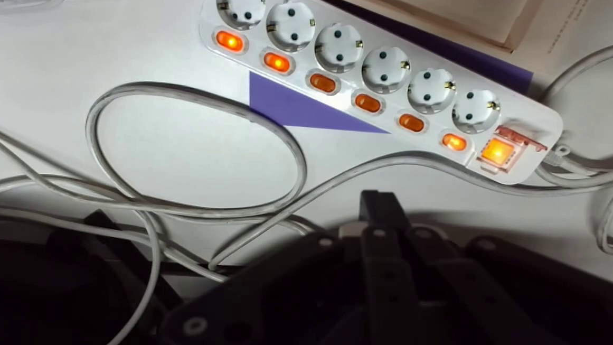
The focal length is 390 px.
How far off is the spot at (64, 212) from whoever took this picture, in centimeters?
44.3 centimeters
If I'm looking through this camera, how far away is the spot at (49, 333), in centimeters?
40.1 centimeters
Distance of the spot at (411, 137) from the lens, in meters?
0.340 meters
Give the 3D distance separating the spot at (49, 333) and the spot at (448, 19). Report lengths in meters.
0.492 meters
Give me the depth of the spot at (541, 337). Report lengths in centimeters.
7.4 centimeters
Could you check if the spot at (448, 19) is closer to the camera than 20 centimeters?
No
